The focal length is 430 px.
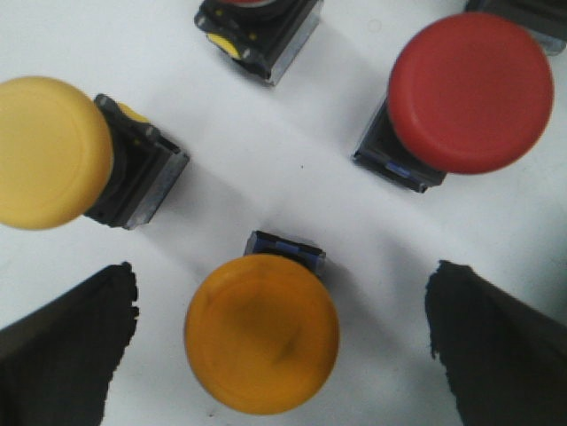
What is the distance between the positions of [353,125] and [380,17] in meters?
0.045

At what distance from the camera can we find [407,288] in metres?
0.176

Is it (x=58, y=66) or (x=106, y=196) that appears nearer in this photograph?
(x=106, y=196)

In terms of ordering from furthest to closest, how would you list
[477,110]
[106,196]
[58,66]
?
[58,66] > [106,196] > [477,110]

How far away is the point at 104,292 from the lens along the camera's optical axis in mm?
100

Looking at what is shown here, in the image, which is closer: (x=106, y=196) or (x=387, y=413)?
(x=106, y=196)

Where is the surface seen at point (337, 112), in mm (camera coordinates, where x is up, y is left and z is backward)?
(33, -22, -179)

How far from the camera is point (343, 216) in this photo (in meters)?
0.178

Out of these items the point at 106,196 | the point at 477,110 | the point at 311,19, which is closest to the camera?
the point at 477,110

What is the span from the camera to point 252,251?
154 mm

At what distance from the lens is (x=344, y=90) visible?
179mm

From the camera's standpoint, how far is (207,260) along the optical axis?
180 mm

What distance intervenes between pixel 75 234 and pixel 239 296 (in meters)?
0.110

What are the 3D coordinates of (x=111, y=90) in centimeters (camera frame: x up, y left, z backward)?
(4.3, 7.3, -18.3)

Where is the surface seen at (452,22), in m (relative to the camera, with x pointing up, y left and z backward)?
(0.041, -0.040, -0.104)

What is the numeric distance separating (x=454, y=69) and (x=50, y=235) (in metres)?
0.167

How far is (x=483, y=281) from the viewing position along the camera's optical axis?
0.101 meters

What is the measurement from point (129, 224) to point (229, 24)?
0.257 ft

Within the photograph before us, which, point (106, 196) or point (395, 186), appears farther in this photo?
point (395, 186)

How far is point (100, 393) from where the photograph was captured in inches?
3.82

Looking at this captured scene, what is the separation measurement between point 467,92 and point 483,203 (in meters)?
0.087

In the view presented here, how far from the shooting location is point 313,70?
0.590 feet

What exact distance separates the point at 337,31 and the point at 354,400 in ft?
0.492
